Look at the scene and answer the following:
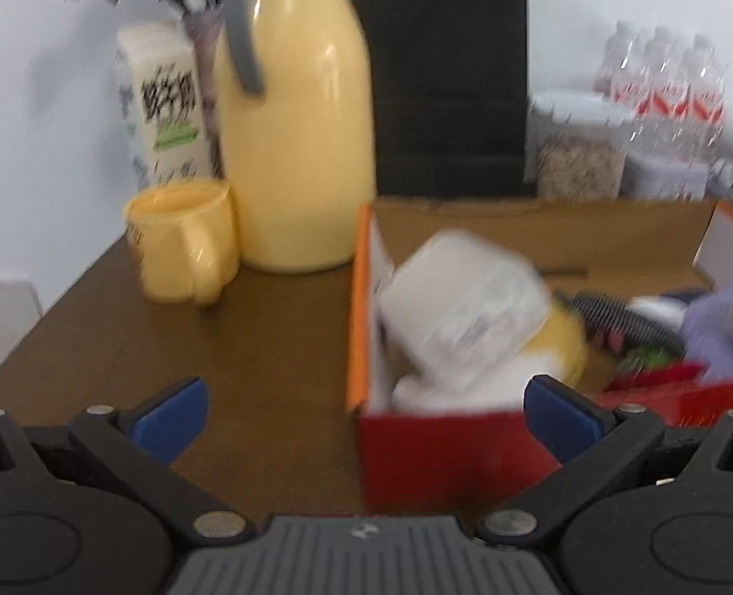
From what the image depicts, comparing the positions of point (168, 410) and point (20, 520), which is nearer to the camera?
point (20, 520)

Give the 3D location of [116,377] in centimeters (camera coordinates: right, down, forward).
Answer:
(-17.4, 5.8, 31.5)

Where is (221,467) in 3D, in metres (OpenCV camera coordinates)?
(-0.078, 0.093, 0.252)

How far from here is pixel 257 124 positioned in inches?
14.62

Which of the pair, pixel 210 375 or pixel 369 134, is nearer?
pixel 210 375

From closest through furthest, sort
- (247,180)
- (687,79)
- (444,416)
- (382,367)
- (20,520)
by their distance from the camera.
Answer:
(20,520), (444,416), (382,367), (247,180), (687,79)

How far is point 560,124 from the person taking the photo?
47.5 cm

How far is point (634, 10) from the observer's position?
50.9 centimetres

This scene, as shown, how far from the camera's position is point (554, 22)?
0.532m

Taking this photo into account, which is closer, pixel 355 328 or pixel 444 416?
pixel 444 416

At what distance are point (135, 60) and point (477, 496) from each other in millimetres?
465

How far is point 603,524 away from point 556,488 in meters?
0.013

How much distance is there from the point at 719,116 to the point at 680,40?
0.118 metres

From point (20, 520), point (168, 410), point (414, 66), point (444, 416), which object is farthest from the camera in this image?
point (414, 66)

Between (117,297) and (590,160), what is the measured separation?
1.638ft

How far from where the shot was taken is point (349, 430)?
0.899ft

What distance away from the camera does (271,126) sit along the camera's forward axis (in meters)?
0.371

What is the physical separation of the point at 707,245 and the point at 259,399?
0.403 m

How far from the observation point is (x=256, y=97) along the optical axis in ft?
1.174

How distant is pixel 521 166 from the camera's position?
0.516 meters

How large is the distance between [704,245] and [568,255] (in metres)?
0.143

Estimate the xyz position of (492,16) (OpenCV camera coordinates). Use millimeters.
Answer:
(130, -285, 438)

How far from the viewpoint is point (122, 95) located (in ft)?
1.478
